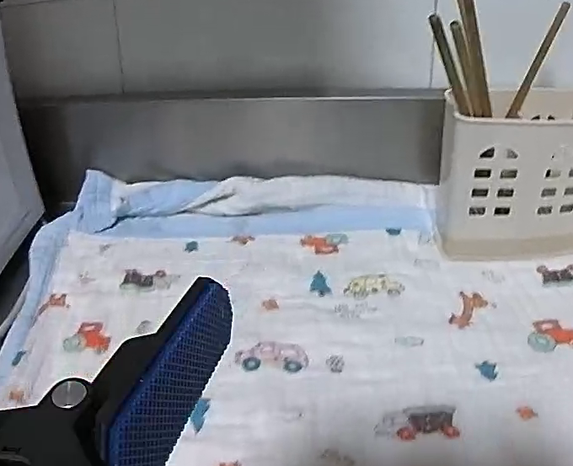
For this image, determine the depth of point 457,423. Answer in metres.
0.318 m

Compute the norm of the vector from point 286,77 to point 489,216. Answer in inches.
9.6 in

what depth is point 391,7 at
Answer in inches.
18.0 in

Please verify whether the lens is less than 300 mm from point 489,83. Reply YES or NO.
NO

